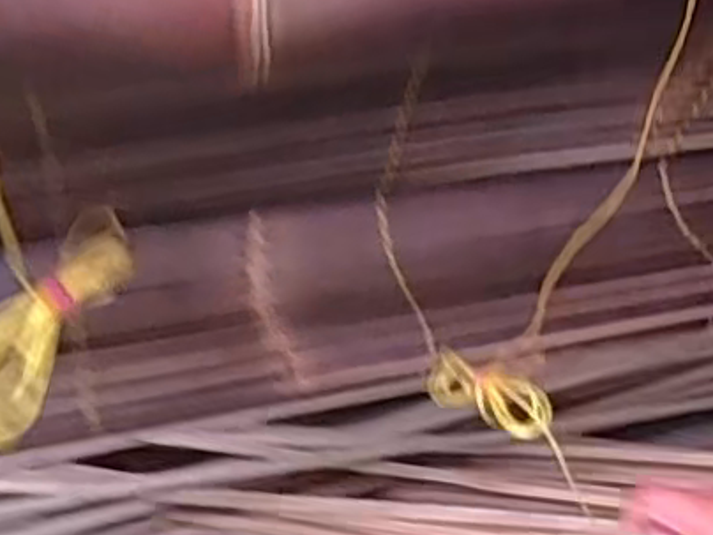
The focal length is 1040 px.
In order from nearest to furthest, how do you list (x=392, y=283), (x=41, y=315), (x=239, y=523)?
(x=41, y=315) < (x=392, y=283) < (x=239, y=523)

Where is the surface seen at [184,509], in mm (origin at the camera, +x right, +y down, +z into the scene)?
(-161, 226, 968)

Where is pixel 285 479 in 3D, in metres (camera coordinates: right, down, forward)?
(-0.068, 0.202, 0.988)

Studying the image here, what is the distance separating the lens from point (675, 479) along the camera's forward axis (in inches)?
42.35

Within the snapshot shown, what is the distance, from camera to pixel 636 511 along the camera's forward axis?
644 millimetres

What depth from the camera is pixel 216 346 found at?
1.846 feet

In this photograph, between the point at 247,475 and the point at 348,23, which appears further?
the point at 247,475

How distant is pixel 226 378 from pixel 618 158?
280mm

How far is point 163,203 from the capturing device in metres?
0.569

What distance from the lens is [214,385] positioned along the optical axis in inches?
21.78

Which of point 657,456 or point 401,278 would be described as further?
point 657,456

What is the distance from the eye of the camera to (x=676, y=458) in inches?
42.02

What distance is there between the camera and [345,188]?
1.973ft

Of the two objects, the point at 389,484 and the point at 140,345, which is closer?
the point at 140,345

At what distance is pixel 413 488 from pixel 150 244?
507mm

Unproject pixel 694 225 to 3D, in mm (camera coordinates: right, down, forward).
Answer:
(224, -28, 691)

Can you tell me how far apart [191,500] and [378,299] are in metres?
0.450

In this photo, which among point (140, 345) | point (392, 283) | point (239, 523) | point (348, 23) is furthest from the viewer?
point (239, 523)

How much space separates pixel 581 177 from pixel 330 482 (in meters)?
0.469

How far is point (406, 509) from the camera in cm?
100.2

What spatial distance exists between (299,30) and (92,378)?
31.2 cm

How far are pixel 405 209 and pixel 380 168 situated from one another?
3.9cm

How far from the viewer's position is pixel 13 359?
1.167ft
